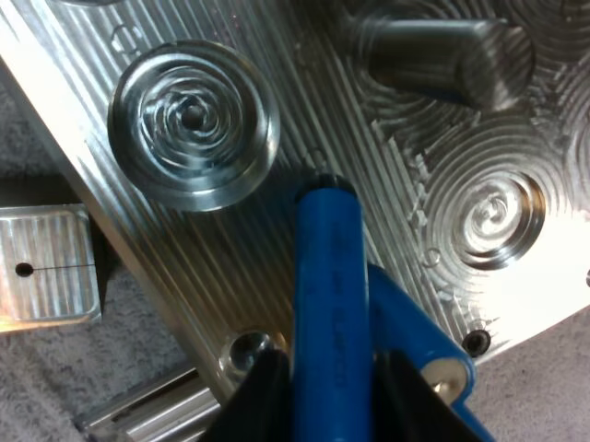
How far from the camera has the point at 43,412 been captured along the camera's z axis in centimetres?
21.4

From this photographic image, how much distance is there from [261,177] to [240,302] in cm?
3.6

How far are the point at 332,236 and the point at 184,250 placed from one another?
43 mm

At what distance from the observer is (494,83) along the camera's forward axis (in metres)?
0.105

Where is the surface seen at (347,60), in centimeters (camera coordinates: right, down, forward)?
(1.1, -4.2, 14.0)

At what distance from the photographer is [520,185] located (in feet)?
0.549

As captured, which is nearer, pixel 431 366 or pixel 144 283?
pixel 431 366

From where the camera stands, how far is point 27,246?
6.44 inches

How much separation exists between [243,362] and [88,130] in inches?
3.03

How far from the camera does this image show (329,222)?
12.9 cm

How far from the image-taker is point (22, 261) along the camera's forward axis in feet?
0.540

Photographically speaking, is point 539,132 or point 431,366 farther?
point 539,132

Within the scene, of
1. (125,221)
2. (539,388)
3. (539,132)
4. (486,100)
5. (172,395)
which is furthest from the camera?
(539,388)

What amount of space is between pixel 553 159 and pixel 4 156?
0.170 meters

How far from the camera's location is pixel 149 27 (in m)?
0.127

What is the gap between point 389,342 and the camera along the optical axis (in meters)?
0.132

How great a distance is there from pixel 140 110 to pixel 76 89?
1.5 cm

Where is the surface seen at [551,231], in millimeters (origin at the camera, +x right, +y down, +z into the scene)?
(77, 0, 176)

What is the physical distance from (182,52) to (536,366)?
229mm

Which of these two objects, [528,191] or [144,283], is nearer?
[144,283]

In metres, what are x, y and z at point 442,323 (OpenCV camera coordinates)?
(0.044, 0.029, 0.177)

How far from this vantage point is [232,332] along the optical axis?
0.520 ft

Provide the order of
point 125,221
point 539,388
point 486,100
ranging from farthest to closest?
point 539,388 → point 125,221 → point 486,100
